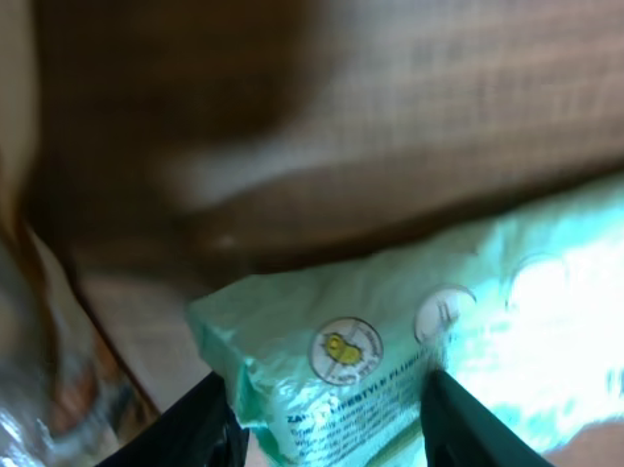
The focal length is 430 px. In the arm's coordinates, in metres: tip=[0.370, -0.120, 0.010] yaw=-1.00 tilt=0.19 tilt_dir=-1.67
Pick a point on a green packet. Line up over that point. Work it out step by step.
Green packet: at (550, 301)
Where the gripper would land: (327, 390)
Offset right in the image ≈ 0.051 m
Offset up in the image ≈ 0.017 m
Image right, in the arm's axes = (cos(yaw), sin(yaw)) = (cos(-1.00), sin(-1.00)) = (0.540, -0.841)
Image up, in the arm's axes = (-sin(yaw), cos(yaw)) = (0.841, 0.540)
Move = offset right × image right + offset up × image up = 0.051 × (0.540, -0.841) + 0.017 × (0.841, 0.540) = (0.042, -0.034) m
Target = tip + move = (0.370, -0.120) + (0.042, -0.034) = (0.412, -0.154) m
Distance to move = √(0.042² + (-0.034)²) = 0.054 m
Lined up before moving (within 0.02 m)? 0.054 ≥ 0.02, so no
